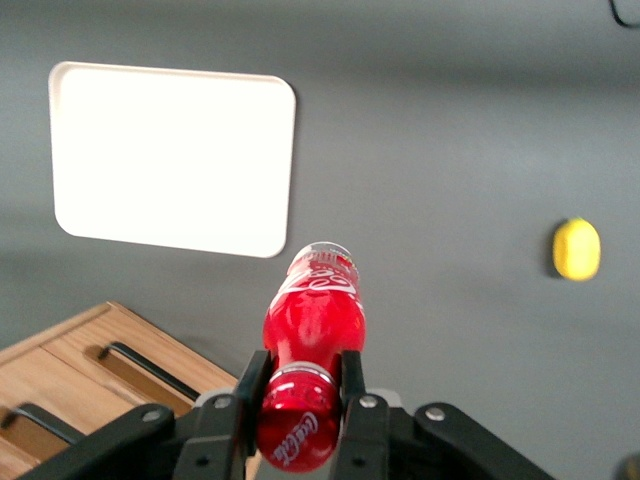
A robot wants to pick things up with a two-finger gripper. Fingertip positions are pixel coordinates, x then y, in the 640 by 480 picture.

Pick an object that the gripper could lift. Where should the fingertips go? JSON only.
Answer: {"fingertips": [[542, 260], [602, 246]]}

